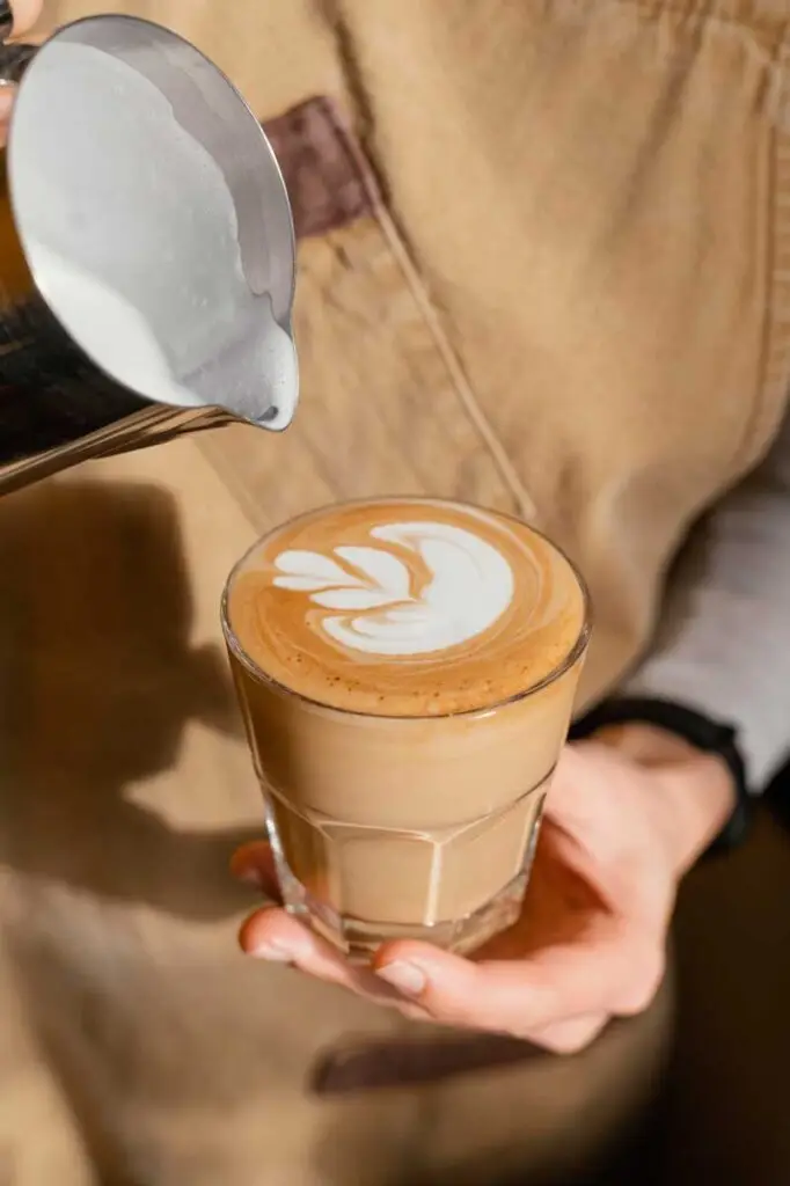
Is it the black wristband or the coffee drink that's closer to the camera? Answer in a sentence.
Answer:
It looks like the coffee drink is nearer.
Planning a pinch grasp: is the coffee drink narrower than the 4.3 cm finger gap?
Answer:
no
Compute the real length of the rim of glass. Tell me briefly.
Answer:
Maybe 8.3 cm.
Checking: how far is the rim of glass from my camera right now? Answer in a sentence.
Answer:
The camera is 35.1 cm from the rim of glass.
